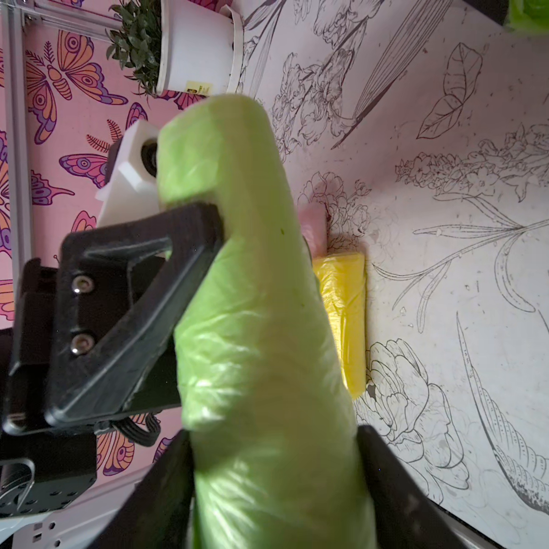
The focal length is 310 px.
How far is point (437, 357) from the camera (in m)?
0.26
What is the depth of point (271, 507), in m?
0.07
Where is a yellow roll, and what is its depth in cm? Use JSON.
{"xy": [339, 269], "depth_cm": 31.1}
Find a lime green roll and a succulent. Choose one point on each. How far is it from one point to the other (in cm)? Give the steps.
Lime green roll: at (269, 418), depth ≈ 7.9 cm
Succulent: at (134, 48), depth ≈ 51.7 cm
Gap across the image ≈ 44.6 cm
Depth gap = 51.7 − 7.9 = 43.8 cm
Straight-line distance = √(gap across the image² + depth gap²) = √(44.6² + 43.8²) = 62.5 cm
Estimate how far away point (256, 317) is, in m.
0.09
